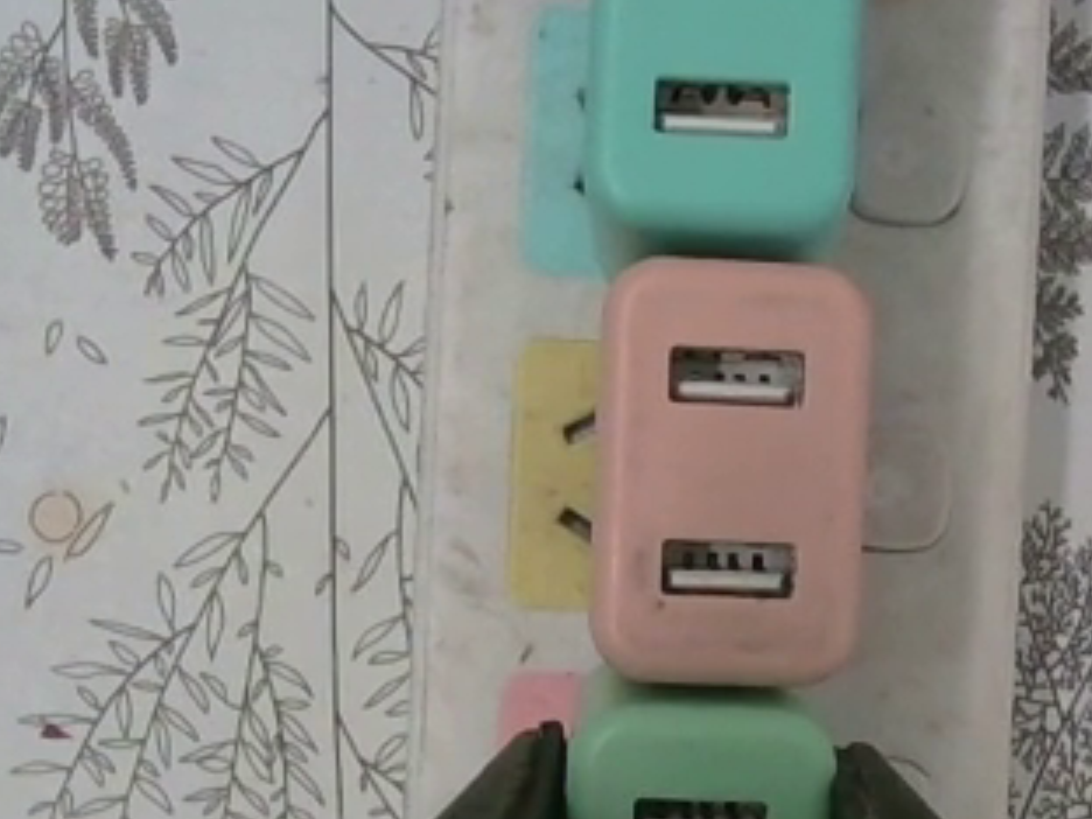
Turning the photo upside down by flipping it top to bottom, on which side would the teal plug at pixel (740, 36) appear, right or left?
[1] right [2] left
1
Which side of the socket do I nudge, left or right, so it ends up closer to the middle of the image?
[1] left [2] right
2
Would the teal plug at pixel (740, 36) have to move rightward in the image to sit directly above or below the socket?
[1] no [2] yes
2
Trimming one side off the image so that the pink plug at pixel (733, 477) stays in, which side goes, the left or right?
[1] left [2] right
1
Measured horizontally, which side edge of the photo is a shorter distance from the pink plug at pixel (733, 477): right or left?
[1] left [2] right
2
